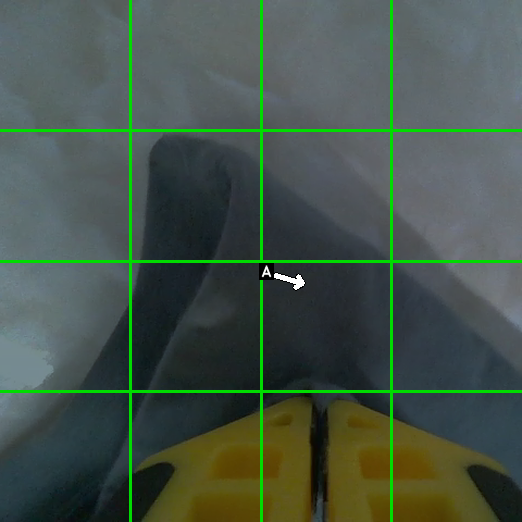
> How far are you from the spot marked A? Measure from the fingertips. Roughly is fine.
4 centimetres
